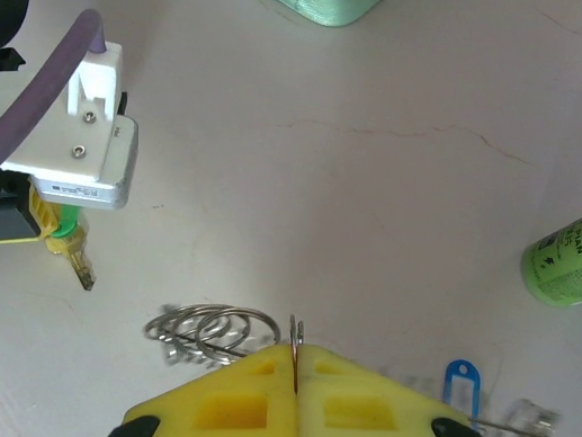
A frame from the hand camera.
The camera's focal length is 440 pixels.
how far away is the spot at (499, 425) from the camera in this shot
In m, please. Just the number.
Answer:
0.282
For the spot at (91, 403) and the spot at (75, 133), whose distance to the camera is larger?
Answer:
spot at (91, 403)
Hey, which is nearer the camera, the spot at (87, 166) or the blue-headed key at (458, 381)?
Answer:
spot at (87, 166)
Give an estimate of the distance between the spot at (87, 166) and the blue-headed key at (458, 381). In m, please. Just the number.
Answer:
0.254
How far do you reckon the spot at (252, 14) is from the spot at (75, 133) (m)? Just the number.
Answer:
0.254
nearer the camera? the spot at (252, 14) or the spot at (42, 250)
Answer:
spot at (42, 250)
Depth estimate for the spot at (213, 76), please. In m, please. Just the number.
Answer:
0.362
